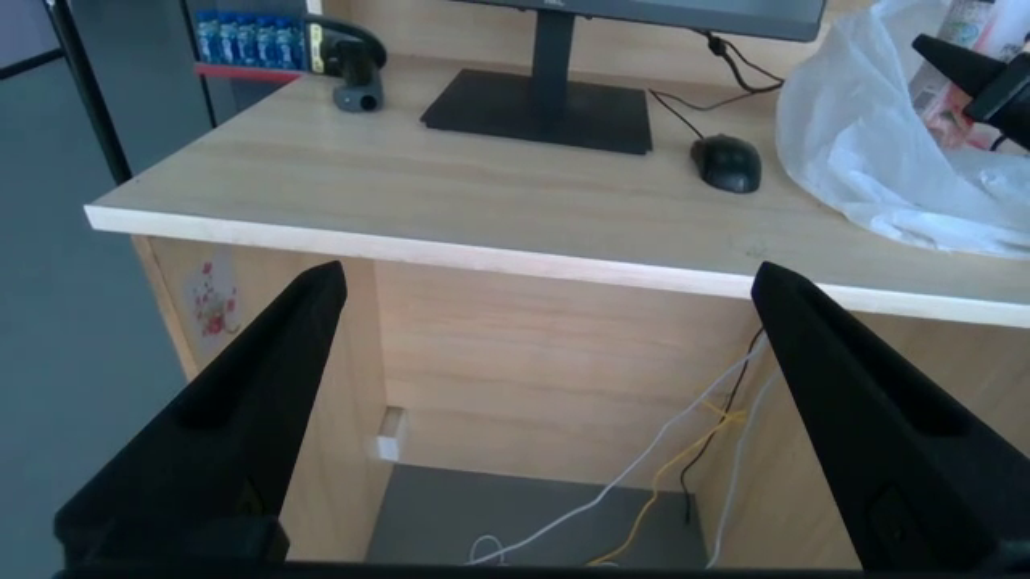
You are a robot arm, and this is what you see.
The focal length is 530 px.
Consider two claims. First: the bottle at pixel column 234, row 57 is farther from the lens than the mouse at pixel column 728, row 158. Second: the mouse at pixel column 728, row 158 is farther from the lens than the bottle at pixel column 234, row 57. Which one is wrong, the first claim or the second claim?
=> the second claim
If a sheet were pulled sideways across the picture so it covered the bottle at pixel column 234, row 57 before the mouse at pixel column 728, row 158, which side would it come from, right or left?
=> left
If they were matching objects, which would take up more pixels in this wrist-camera shot, the mouse at pixel column 728, row 158 or the bottle at pixel column 234, row 57?
=> the mouse
To nest the mouse at pixel column 728, row 158 onto the bottle at pixel column 234, row 57, which horizontal direction must the mouse at pixel column 728, row 158 move as the camera sees it: right or left?
=> left
Which is safer from a crop that removes the top part of the photo, the bottle at pixel column 234, row 57 or the mouse at pixel column 728, row 158?
=> the mouse
